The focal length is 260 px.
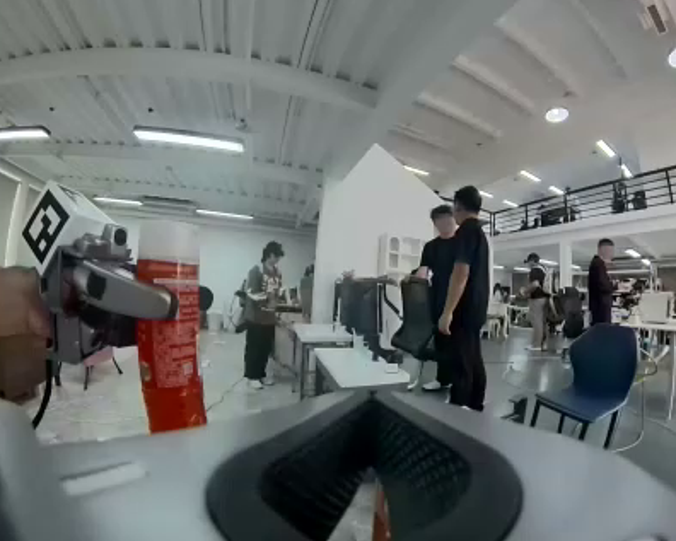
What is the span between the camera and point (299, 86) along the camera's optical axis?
170.2 centimetres

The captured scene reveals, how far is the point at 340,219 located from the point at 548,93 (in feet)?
19.794

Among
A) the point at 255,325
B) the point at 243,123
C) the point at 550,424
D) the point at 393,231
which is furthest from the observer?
the point at 393,231

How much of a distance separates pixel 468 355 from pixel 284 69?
2378mm

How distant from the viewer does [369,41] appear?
1385 millimetres

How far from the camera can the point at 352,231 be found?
402.6 cm

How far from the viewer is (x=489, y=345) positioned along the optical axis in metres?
3.940

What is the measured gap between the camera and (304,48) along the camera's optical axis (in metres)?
1.494

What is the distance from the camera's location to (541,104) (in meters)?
4.589

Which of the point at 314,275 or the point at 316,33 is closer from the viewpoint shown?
the point at 316,33

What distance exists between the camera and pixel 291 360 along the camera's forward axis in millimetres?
3162

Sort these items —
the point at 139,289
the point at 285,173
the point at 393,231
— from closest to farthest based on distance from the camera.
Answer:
the point at 139,289 → the point at 285,173 → the point at 393,231

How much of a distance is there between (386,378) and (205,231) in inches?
212.06

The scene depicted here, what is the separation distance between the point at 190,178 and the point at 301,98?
3203 mm

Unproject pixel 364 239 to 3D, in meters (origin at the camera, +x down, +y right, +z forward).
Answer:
(-0.503, 0.426, 4.174)

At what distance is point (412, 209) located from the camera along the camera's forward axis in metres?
4.453

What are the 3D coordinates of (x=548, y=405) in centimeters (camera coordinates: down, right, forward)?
(67.2, 100.8, 92.8)

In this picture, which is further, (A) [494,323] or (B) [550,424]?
(A) [494,323]

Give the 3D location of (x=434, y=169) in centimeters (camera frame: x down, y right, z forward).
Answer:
(-331.4, 308.4, 771.1)

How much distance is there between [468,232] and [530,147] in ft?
23.149

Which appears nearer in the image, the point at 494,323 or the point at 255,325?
the point at 255,325

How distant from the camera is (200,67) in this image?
4.936 feet

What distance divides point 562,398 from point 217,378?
339.6 centimetres
